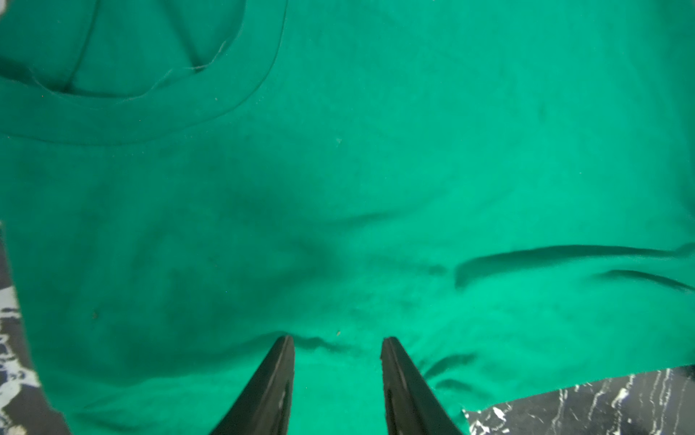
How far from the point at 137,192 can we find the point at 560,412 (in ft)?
1.05

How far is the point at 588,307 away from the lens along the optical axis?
0.19m

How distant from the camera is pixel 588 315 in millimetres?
192

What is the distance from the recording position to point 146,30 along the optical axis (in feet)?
0.34

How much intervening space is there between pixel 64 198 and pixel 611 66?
341 mm

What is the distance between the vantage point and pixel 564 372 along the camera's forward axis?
191 millimetres

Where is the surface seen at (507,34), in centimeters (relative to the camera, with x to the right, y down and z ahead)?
(10.6, -10.6, 15.4)

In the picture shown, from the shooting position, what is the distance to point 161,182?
109 mm

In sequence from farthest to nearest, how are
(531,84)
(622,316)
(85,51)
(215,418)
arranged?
(622,316)
(531,84)
(215,418)
(85,51)

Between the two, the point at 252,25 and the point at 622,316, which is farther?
the point at 622,316

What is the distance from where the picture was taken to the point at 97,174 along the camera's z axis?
0.10 metres

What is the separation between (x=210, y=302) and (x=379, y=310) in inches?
3.56

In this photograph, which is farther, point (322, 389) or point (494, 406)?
point (494, 406)

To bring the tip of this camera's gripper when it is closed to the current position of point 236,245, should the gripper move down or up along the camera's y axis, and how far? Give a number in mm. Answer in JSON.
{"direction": "up", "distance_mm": 35}

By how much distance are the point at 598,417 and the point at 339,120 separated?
1.038 ft

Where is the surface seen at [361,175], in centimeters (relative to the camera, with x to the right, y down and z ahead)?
(1.2, -1.9, 13.4)

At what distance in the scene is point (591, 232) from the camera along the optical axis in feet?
0.61

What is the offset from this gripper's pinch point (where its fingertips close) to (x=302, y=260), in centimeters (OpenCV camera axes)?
(-2.0, -2.7, 3.3)

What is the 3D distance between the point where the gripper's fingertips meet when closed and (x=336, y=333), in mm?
44

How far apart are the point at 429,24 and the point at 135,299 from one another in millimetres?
202

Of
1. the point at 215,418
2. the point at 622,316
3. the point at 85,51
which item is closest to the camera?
the point at 85,51

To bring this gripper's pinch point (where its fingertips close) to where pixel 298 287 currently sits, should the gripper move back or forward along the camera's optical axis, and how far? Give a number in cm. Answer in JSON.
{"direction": "forward", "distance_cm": 3.4}

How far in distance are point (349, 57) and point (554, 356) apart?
0.25 meters

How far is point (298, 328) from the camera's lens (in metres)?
0.13

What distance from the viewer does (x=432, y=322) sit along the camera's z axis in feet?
0.50

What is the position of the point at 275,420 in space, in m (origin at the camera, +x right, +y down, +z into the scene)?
(-0.020, 0.061, 0.076)

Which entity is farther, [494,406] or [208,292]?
[494,406]
